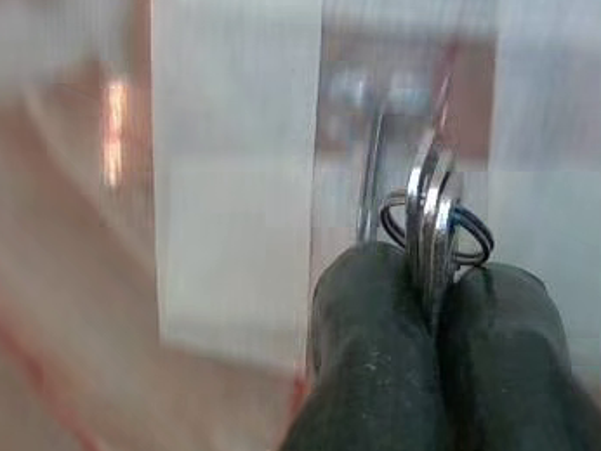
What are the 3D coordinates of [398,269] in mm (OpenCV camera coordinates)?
(16, 7, 111)

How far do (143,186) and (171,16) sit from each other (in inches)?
1.37

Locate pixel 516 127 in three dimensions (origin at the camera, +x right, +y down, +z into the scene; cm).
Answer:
(3.7, -1.7, 11.7)

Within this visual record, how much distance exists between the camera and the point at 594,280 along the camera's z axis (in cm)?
11.9

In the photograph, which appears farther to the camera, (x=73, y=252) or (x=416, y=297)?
(x=73, y=252)

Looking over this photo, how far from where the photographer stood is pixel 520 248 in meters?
0.122

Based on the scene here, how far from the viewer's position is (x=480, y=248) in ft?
0.399

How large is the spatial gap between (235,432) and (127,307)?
37mm

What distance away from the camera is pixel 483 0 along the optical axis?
0.114 metres

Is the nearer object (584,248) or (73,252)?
(584,248)

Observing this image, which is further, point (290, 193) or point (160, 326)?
point (160, 326)

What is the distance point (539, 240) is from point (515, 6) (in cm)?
4.0

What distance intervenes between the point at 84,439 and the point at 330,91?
0.355ft

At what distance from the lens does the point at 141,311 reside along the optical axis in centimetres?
15.9

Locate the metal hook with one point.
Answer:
(419,203)

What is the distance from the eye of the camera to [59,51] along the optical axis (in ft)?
0.488

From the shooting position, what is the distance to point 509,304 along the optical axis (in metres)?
0.099

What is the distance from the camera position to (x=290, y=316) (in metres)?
0.144
